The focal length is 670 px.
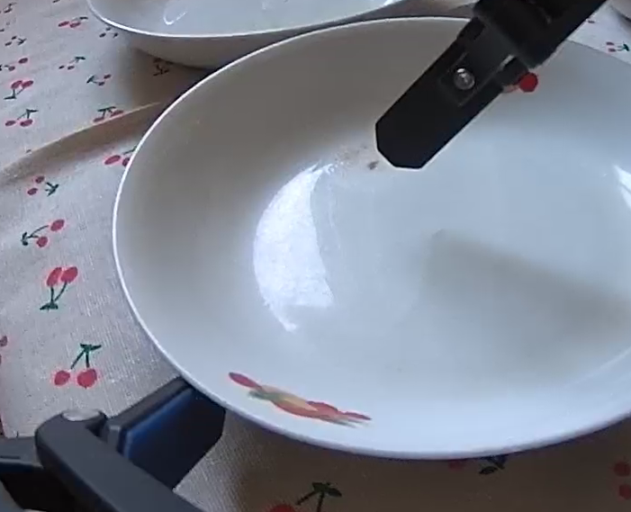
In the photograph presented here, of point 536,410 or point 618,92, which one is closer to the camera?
point 536,410

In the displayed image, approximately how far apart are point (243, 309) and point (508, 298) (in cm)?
6.9

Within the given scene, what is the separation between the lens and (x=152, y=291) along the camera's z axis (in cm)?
15.6

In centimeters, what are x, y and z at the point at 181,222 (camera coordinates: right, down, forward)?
(-3.8, -0.9, 18.5)

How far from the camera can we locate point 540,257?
0.180 metres

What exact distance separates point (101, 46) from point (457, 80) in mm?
232

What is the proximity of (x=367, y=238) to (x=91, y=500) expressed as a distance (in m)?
0.126

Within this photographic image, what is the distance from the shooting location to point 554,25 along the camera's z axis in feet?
0.411

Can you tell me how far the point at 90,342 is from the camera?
18.4 centimetres

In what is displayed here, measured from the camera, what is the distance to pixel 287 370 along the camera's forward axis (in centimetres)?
15.7

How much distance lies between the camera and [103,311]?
19.2 centimetres

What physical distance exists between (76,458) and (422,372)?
9.3cm

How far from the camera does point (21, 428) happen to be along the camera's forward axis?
0.567ft

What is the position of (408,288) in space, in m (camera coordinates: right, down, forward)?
(0.025, 0.009, 0.179)

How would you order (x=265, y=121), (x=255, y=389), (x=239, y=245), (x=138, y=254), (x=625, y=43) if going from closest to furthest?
(x=255, y=389) → (x=138, y=254) → (x=239, y=245) → (x=265, y=121) → (x=625, y=43)

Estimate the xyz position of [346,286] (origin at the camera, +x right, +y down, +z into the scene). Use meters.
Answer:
(0.008, 0.008, 0.181)

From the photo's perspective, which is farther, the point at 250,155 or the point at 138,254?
the point at 250,155

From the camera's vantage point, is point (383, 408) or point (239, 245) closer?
point (383, 408)

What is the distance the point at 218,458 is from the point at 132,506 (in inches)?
3.23

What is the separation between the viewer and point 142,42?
0.852 feet

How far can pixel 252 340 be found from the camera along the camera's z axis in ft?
0.539

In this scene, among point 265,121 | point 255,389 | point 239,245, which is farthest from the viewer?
point 265,121

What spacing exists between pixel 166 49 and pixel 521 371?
7.43 inches
